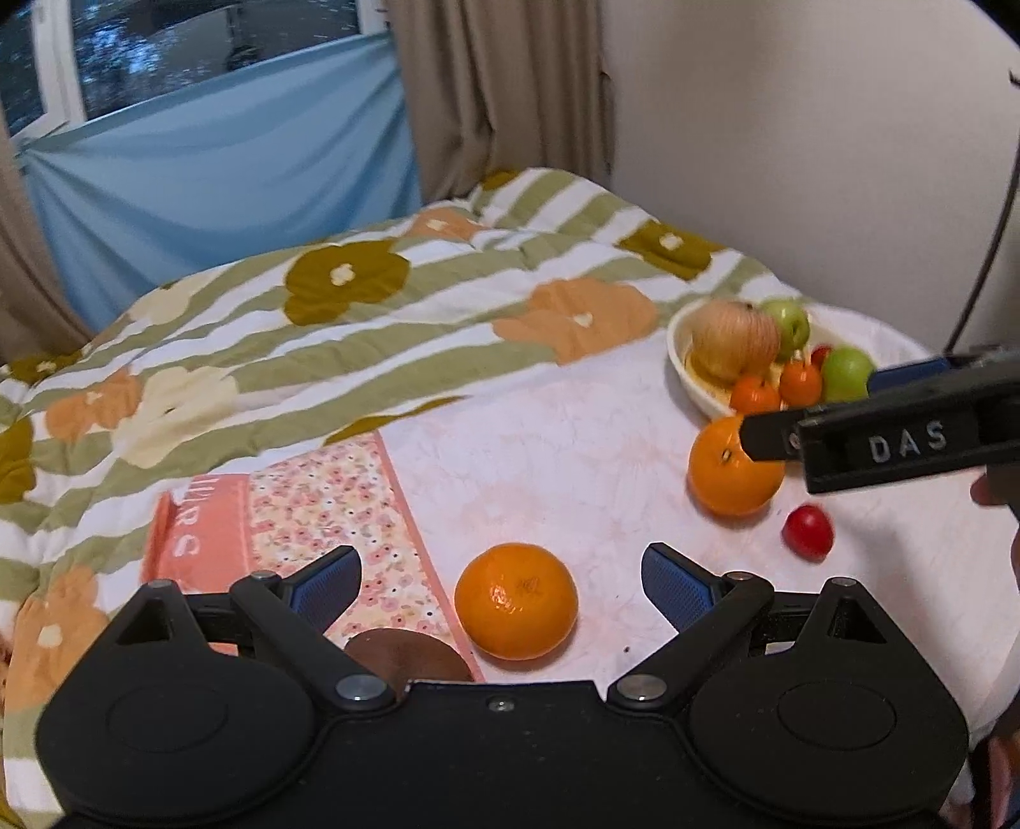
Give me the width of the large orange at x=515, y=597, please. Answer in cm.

5.6

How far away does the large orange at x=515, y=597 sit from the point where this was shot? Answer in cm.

20.6

